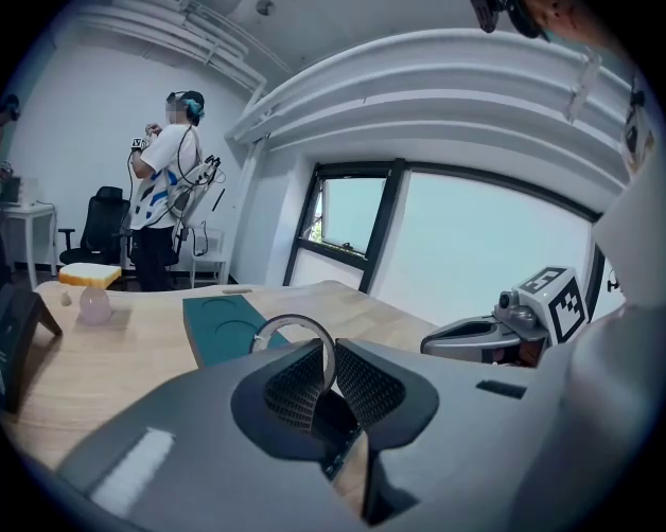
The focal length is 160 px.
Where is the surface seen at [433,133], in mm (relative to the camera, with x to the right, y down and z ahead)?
(643, -849, 743)

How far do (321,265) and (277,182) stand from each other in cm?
104.5

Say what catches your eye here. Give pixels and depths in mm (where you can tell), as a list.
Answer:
- thin silvery ring (294, 325)
- teal box (222, 322): 264 mm

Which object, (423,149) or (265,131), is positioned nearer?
(423,149)

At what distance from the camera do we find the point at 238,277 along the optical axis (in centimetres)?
204.5

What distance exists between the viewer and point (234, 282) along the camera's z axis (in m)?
2.097

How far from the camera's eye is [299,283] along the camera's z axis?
1796 millimetres

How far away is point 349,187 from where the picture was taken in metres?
1.586

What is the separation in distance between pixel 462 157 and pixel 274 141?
2020 mm

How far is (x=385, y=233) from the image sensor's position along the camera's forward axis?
119.2 centimetres

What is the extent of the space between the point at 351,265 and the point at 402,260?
1.389 feet

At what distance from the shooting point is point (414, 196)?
112.7 cm

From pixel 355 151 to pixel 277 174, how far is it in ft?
3.084

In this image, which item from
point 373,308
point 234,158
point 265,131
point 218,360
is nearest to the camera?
point 218,360

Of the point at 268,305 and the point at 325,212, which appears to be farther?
the point at 325,212

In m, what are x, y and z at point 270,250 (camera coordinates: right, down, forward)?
(-0.637, -0.157, 1.579)

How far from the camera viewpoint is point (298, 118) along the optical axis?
3.580 feet

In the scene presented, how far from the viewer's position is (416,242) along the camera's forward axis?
1.135 m
